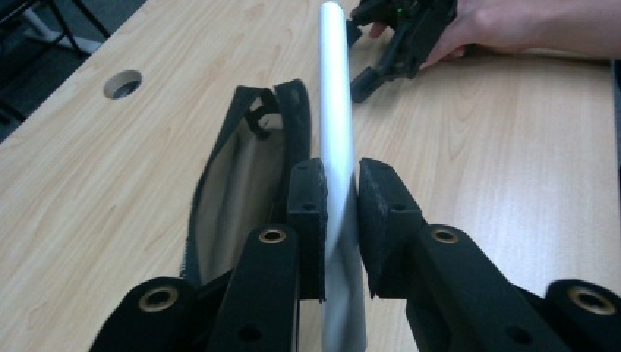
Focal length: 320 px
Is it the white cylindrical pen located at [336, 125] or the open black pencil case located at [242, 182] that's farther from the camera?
The open black pencil case.
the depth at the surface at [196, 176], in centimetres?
31 cm.
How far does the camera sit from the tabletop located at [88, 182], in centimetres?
32 cm.
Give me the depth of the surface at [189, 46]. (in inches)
16 in.
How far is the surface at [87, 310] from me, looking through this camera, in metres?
0.25 m.
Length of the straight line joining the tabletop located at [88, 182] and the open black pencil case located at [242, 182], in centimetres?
16 cm.
